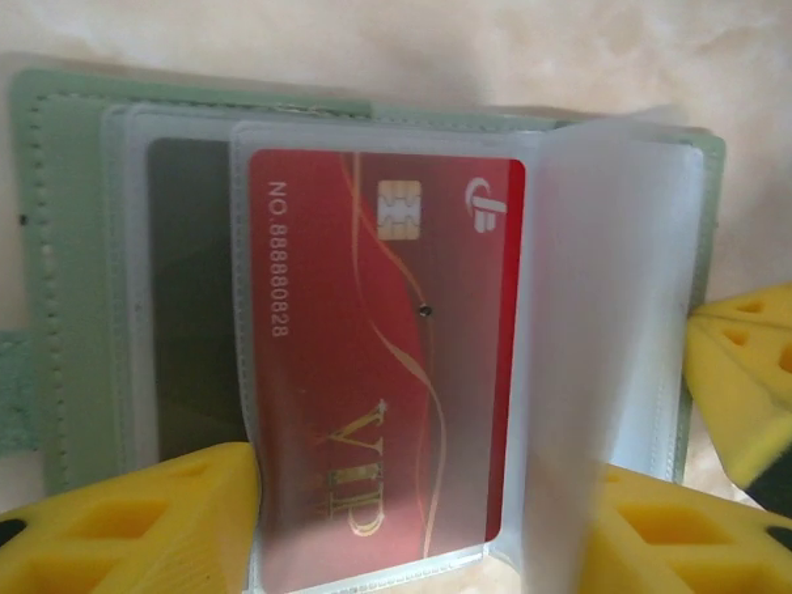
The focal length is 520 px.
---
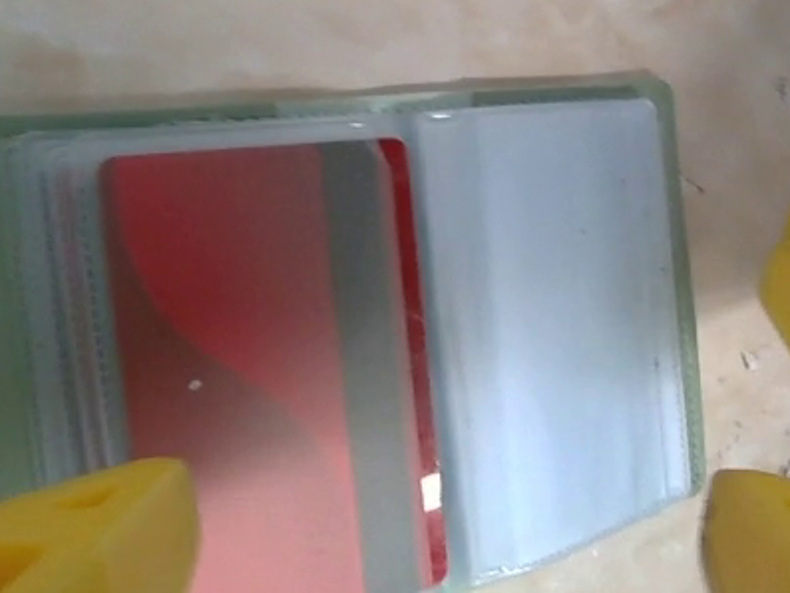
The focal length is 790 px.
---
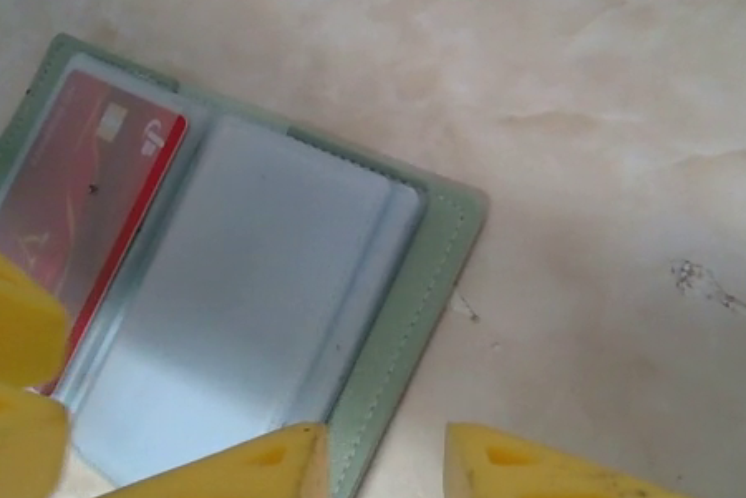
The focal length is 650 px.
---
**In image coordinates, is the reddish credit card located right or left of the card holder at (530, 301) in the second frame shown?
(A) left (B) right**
A

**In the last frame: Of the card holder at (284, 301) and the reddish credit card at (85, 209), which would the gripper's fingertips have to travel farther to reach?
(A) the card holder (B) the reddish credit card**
B

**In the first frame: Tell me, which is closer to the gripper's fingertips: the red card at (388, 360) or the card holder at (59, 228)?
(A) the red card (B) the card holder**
A

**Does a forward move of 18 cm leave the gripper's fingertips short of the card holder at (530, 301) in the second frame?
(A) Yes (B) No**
B

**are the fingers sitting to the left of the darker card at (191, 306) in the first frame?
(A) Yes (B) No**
B

